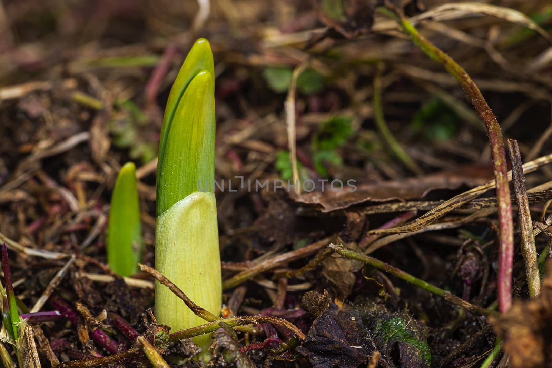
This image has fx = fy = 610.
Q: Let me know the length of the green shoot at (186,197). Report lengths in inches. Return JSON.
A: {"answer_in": 2.0}
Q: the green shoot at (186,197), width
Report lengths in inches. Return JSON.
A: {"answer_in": 0.4}
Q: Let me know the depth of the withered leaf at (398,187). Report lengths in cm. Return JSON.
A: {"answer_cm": 13.7}
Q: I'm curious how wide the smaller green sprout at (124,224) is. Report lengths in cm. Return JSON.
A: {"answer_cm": 0.6}
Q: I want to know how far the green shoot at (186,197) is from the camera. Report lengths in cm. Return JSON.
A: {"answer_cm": 10.5}
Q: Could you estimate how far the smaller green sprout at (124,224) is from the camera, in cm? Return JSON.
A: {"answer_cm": 12.2}
